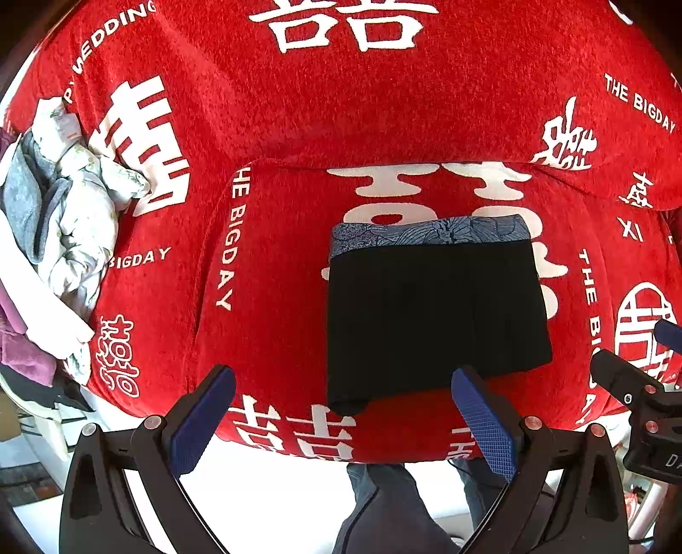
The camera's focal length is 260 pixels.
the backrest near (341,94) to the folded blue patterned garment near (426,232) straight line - 236 mm
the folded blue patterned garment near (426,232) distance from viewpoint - 295 mm
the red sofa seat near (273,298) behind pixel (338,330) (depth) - 95 mm
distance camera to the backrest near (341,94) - 307 mm
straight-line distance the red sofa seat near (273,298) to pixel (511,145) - 464 mm
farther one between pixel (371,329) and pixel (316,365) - pixel (316,365)
